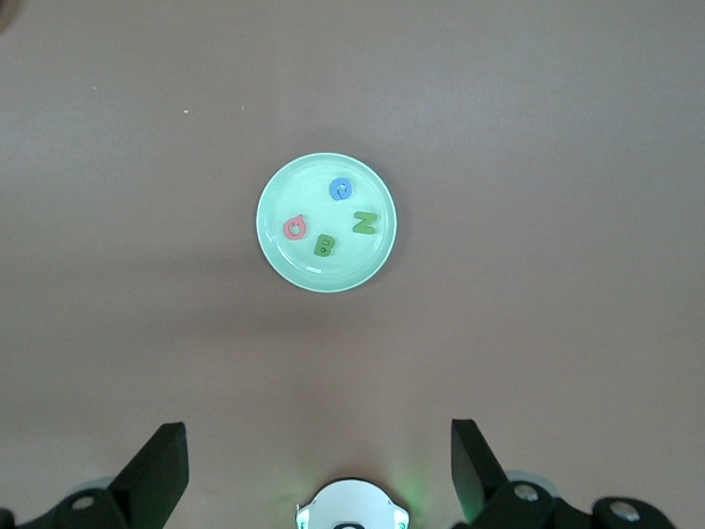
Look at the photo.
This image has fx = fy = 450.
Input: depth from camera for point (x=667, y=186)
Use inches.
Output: I'd say 24.9 in.
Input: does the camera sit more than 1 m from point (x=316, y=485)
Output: nope
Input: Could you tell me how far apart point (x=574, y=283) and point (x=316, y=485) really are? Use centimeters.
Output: Close to 52.7 cm.
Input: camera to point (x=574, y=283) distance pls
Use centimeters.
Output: Around 66.4 cm.
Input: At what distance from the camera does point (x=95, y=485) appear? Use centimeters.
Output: Around 76.2 cm.
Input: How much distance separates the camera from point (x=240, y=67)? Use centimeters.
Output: I'd estimate 61.8 cm.
